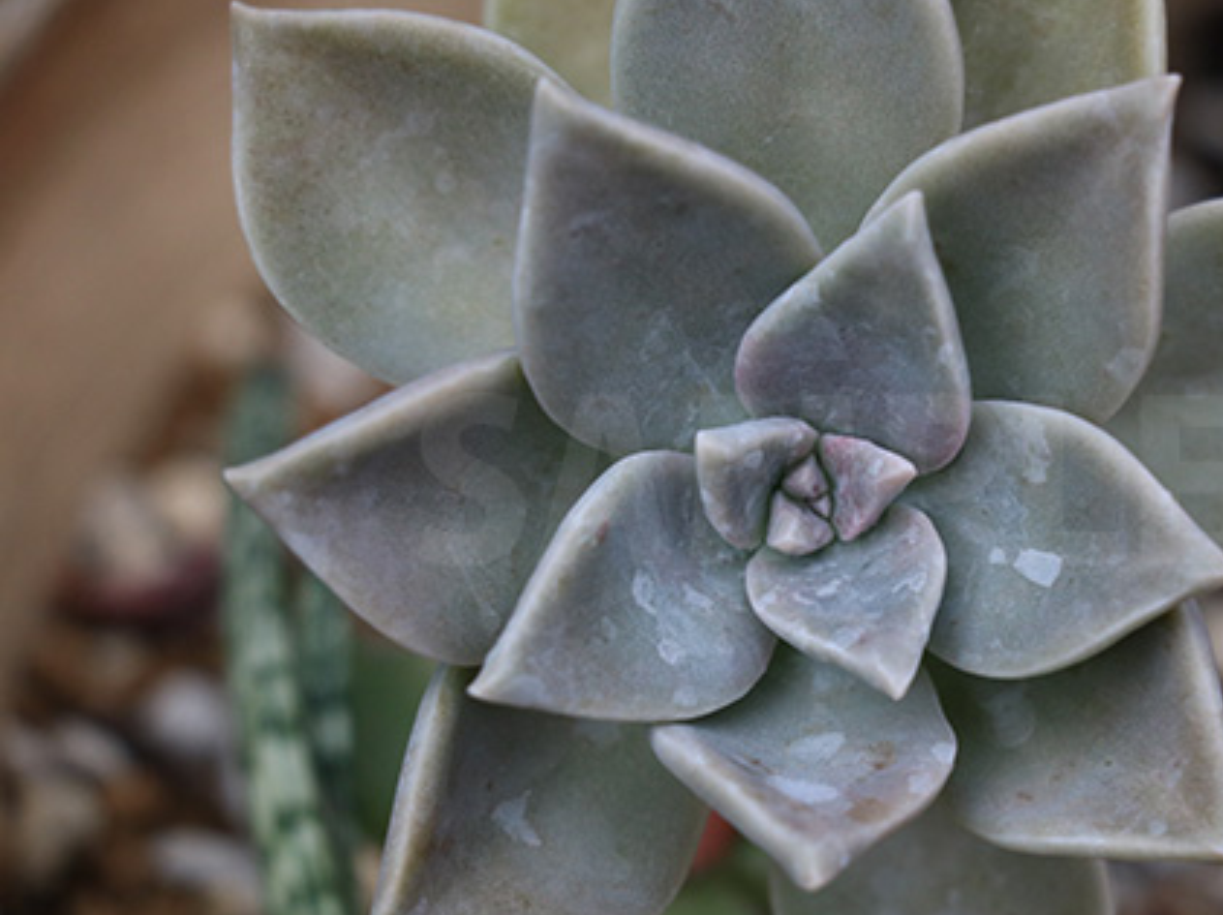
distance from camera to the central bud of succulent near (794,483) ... 14cm
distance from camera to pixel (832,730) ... 14cm
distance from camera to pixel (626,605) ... 14cm
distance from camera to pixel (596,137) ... 13cm
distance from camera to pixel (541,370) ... 13cm
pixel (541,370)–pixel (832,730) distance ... 3cm
